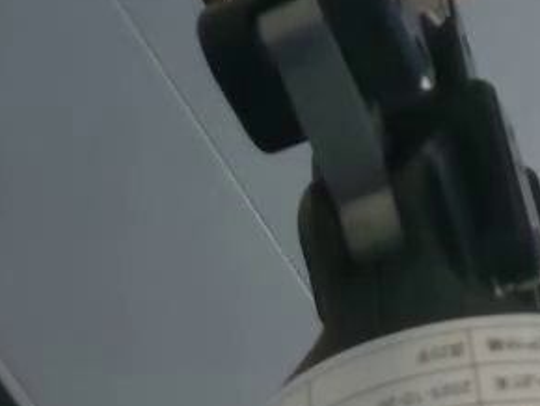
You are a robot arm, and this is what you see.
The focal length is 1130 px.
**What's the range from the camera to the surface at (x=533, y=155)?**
~123.3 centimetres

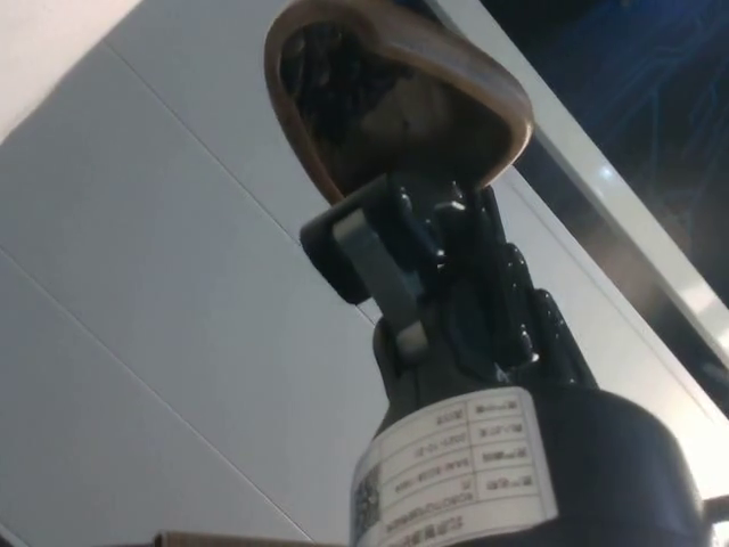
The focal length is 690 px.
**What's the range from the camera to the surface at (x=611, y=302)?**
~145.1 centimetres

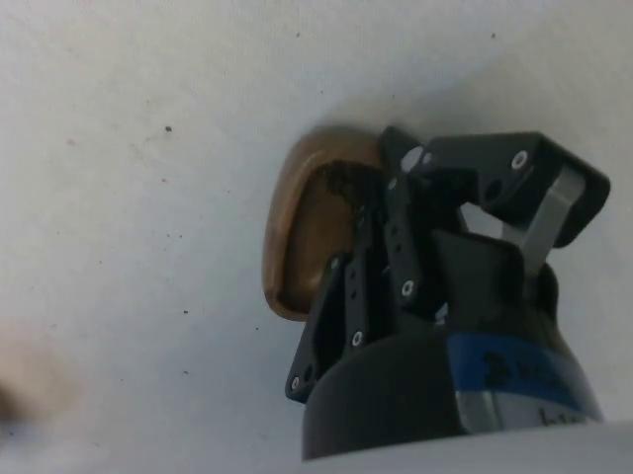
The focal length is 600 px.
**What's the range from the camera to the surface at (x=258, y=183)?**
~28.6 centimetres

